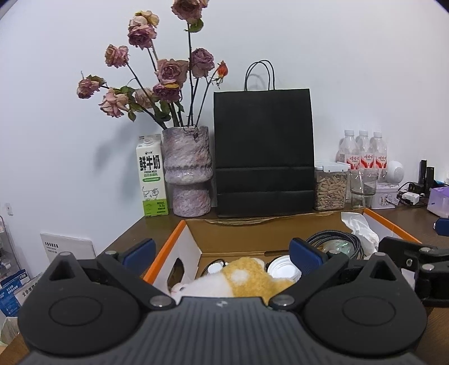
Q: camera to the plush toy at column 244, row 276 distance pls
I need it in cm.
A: 20.4
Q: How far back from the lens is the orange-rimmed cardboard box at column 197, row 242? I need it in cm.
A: 34.7
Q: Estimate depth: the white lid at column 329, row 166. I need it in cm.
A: 49.4
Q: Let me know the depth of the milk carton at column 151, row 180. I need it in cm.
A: 56.3
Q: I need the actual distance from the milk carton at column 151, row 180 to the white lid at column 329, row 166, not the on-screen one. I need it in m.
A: 0.482
